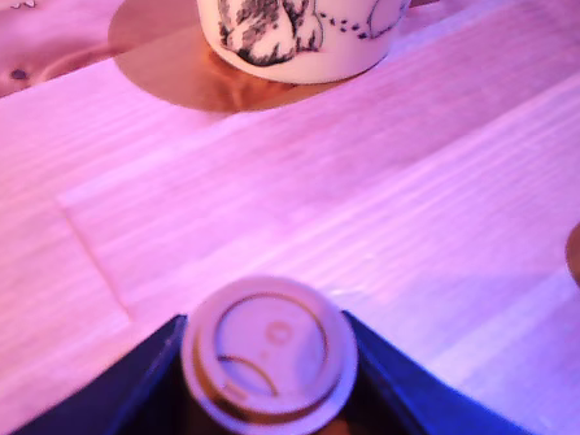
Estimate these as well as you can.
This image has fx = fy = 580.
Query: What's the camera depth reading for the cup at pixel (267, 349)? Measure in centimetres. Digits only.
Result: 10.3
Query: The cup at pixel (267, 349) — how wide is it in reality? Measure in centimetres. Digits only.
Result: 3.0
